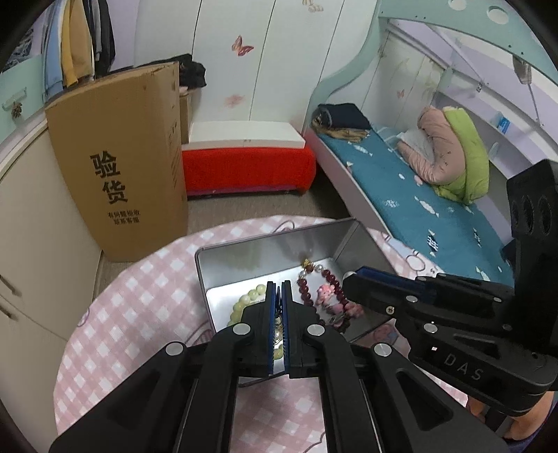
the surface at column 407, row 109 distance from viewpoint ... 1379 millimetres
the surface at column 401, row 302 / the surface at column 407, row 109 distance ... 1970 millimetres
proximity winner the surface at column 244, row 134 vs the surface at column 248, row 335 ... the surface at column 248, row 335
